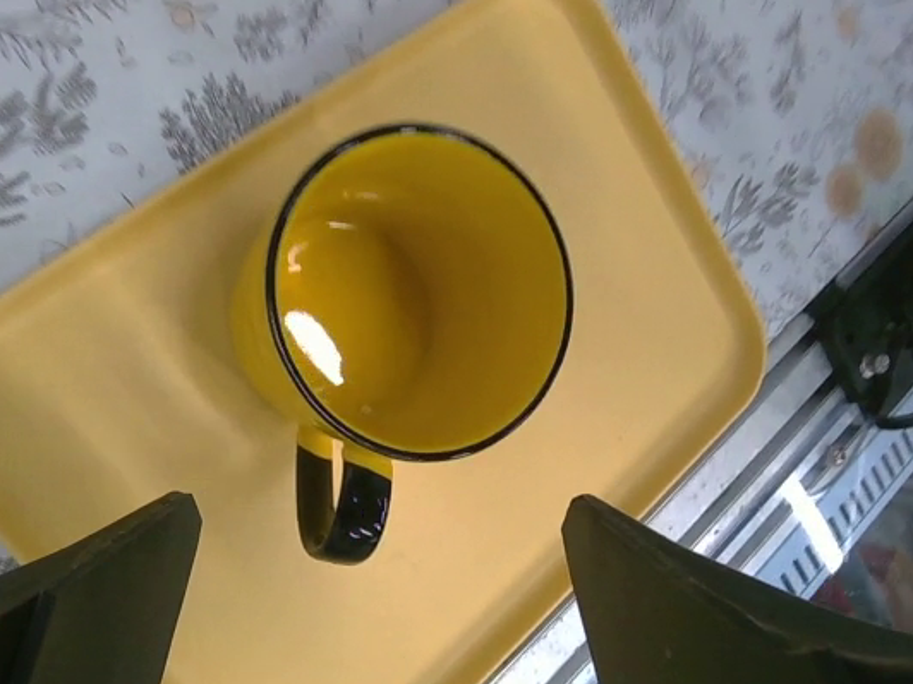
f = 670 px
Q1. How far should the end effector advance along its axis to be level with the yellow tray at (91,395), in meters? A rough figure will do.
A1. 0.07

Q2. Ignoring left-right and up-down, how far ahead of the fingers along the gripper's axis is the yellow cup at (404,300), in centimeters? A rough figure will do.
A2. 12

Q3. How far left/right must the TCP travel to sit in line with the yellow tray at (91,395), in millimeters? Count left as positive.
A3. 98

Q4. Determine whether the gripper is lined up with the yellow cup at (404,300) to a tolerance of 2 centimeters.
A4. no

